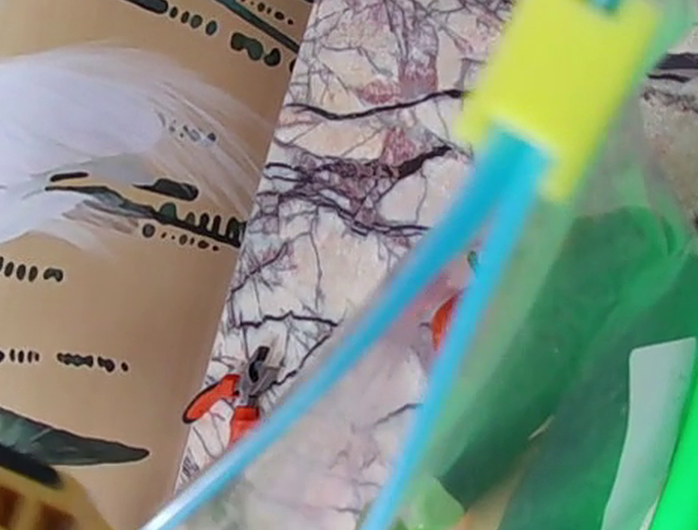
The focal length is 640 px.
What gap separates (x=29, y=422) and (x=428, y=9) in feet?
1.637

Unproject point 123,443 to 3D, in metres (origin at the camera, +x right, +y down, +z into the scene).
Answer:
(-0.224, 0.178, 0.585)

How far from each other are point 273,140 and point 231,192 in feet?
0.217

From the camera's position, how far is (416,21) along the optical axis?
46.1 centimetres

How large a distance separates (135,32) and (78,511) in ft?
1.620

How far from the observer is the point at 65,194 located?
508 mm

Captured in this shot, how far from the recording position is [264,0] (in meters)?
0.582

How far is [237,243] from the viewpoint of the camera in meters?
0.619

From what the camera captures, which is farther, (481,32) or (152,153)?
(152,153)

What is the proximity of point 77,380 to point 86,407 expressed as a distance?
3.0 centimetres

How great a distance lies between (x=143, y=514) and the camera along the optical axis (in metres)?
0.611

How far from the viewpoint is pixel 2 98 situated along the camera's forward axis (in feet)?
1.495

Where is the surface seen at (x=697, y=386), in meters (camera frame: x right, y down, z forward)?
(0.125, 0.043, 0.197)

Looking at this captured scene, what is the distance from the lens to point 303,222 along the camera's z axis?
0.540 meters

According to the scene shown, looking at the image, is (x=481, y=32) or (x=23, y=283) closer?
(x=481, y=32)

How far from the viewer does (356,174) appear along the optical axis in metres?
0.496

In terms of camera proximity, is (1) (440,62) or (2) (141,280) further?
(2) (141,280)

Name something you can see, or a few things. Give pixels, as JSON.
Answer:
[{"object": "yellow slider", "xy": [557, 60]}, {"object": "light-blue zipper", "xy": [443, 246]}]
